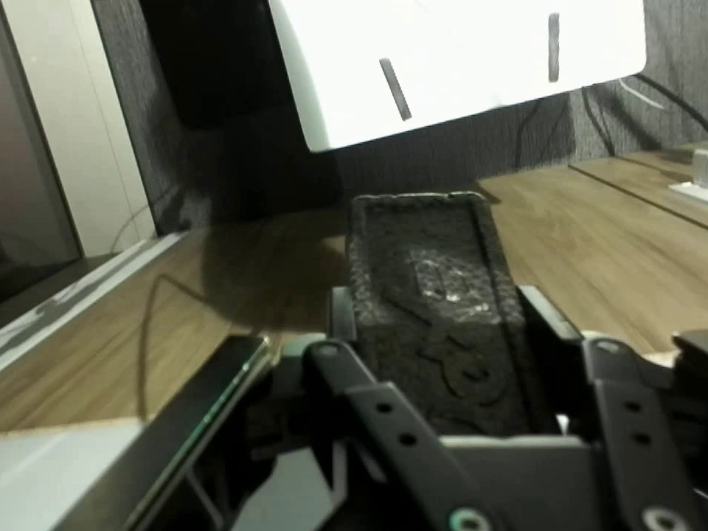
distance camera the white casing at x=462, y=67

476 millimeters

distance camera the duster at x=428, y=259

172 millimeters

distance camera pixel x=297, y=166

1238 millimeters

distance camera pixel x=440, y=82

482 millimeters

distance camera pixel x=374, y=473

85 millimeters

distance camera pixel x=561, y=74

470 millimeters

Which is nearer in depth, pixel x=397, y=127 or pixel x=148, y=447?

pixel x=148, y=447

